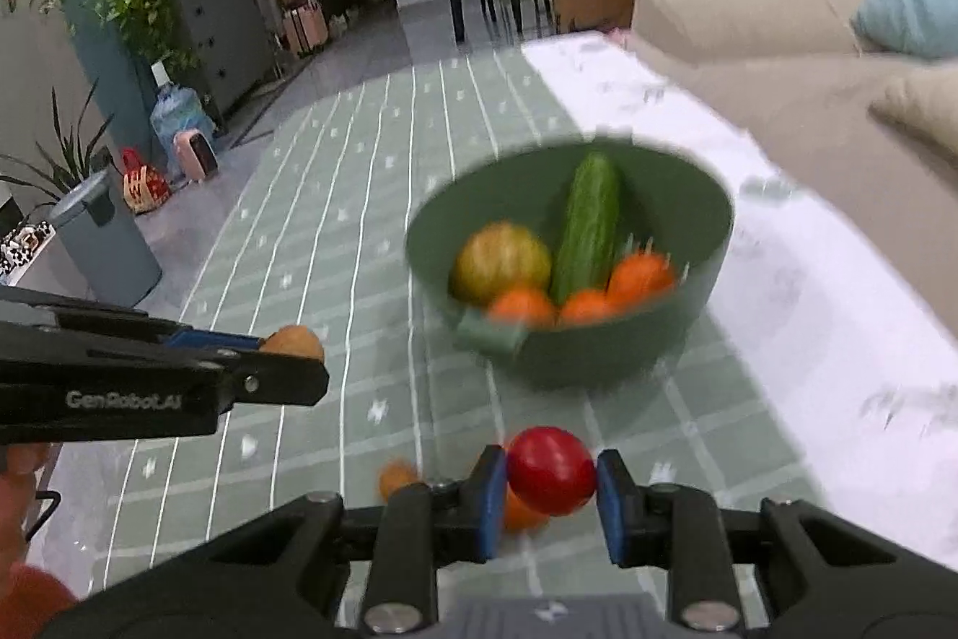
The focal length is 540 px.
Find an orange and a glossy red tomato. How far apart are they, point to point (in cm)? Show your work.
Orange: pixel (526, 301), depth ≈ 29.2 cm
Glossy red tomato: pixel (551, 471), depth ≈ 13.4 cm
Difference across the image ≈ 5.4 cm
Depth difference = 29.2 - 13.4 = 15.8 cm
Straight-line distance = √(difference across the image² + depth difference²) = √(5.4² + 15.8²) = 16.7 cm
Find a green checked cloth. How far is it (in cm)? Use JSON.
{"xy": [310, 245], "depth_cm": 48.6}
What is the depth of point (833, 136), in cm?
49.5
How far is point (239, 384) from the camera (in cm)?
13.5
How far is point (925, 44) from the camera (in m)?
0.649
